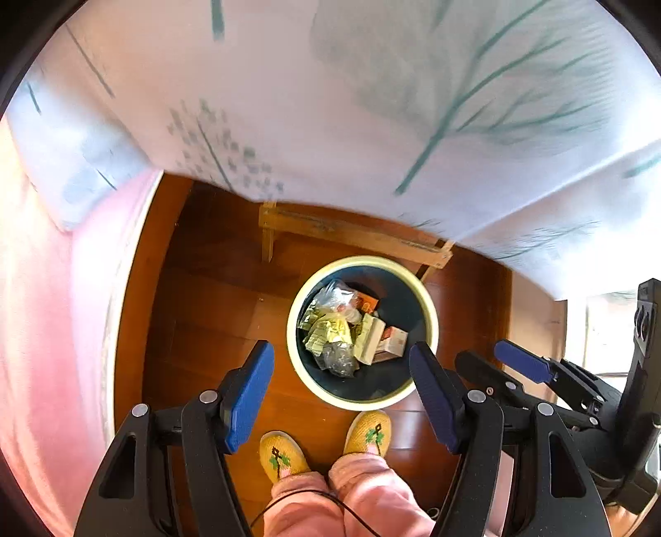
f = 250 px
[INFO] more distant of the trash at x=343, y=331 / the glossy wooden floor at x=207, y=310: the glossy wooden floor
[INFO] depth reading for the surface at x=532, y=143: 6.2 cm
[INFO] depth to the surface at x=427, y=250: 52.2 cm
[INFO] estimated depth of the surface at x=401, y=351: 49.5 cm
